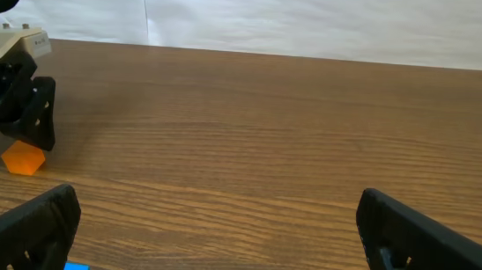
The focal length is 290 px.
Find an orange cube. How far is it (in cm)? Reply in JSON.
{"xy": [23, 157], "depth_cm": 31.0}
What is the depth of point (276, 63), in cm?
58.3
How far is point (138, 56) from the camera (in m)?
0.591
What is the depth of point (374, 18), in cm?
55.8
